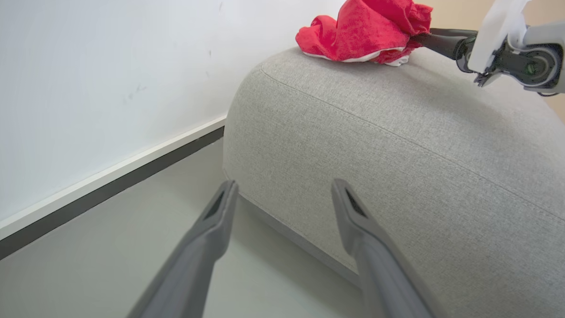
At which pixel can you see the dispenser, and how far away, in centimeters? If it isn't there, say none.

none

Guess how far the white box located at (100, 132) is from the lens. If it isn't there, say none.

none

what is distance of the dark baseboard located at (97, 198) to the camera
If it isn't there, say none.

Roughly 46.5 centimetres.

